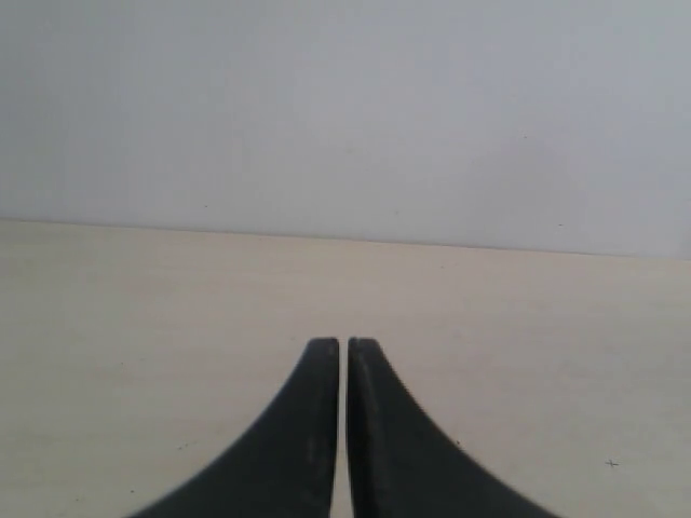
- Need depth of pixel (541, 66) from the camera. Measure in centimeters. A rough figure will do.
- 65 cm
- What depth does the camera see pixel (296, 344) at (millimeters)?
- 495 mm
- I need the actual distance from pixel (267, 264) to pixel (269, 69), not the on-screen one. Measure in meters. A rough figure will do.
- 0.22 m
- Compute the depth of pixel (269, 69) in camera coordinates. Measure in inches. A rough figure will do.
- 24 in
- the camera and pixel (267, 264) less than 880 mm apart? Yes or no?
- Yes
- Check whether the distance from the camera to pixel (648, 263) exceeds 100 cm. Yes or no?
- No
